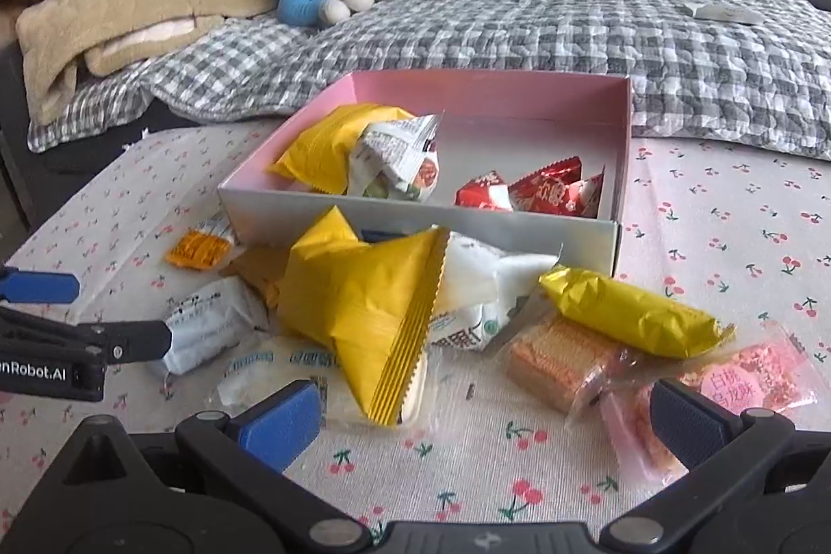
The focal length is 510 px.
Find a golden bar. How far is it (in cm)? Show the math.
Position in the image: (634, 313)
Endpoints: (621, 343), (642, 289)
Size in pixels = √((642 − 621)² + (343 − 289)²) = 58 px
True size ≈ 2.4 cm
Depth = focal length × true size ÷ size in pixels = 510 × 2.4 ÷ 58 = 21.1 cm
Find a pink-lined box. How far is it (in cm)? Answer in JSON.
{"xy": [489, 224], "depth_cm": 25.6}
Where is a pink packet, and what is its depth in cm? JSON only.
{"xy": [757, 372], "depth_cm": 18.6}
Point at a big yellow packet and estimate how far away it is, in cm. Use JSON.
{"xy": [367, 310], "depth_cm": 17.4}
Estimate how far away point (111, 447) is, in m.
0.066
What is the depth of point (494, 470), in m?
0.191
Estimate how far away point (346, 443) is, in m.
0.203
